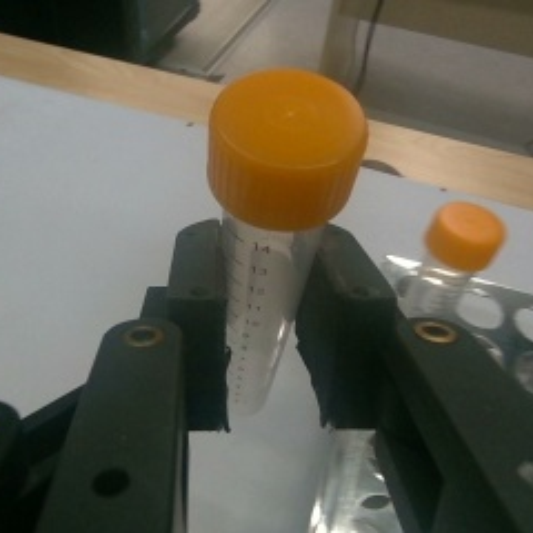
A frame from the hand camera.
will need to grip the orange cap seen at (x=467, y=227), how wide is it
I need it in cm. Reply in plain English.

The real-world width of the orange cap seen at (x=467, y=227) is close to 1.9 centimeters.

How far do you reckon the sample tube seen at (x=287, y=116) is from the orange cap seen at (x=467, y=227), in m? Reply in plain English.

The distance of the sample tube seen at (x=287, y=116) from the orange cap seen at (x=467, y=227) is about 0.107 meters.

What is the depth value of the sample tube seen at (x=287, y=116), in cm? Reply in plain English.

Along the camera's viewing axis, the sample tube seen at (x=287, y=116) is 5.4 centimeters out.

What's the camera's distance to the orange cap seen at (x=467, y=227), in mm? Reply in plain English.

Seen from the camera, the orange cap seen at (x=467, y=227) lies at a depth of 140 millimeters.

